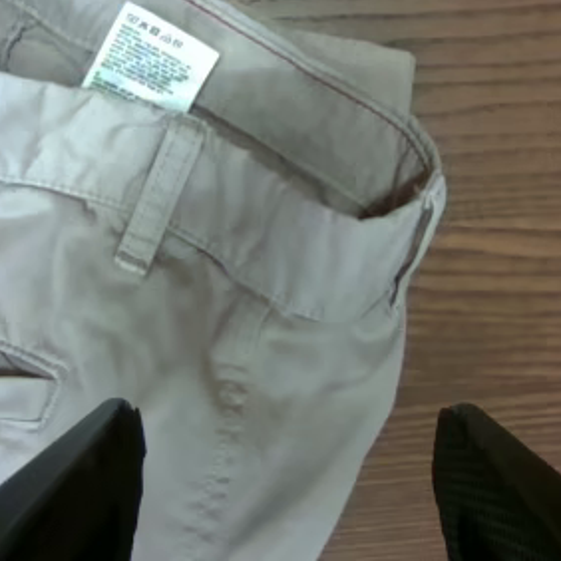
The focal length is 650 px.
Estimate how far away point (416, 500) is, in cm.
28.9
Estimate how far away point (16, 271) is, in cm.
21.7
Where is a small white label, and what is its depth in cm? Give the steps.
Location: (154, 62)
Edge pixels: (105, 43), (197, 93)
Size in the image = sqrt((197 - 105)^2 + (93 - 43)^2) = 105 px
True size: about 3.8 cm
Distance = focal length * true size / size in the image = 650 * 3.8 / 105 = 23.5 cm
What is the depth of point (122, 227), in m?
0.224
